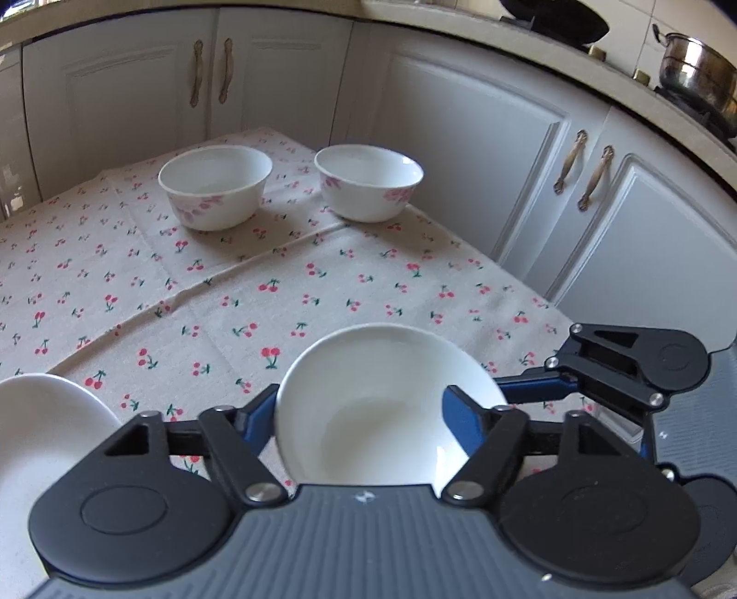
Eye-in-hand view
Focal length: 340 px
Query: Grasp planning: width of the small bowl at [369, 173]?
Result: 8.9 cm.
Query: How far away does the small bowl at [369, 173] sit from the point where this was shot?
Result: 37.3 cm.
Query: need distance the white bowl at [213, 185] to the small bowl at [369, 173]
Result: 17.5 cm.
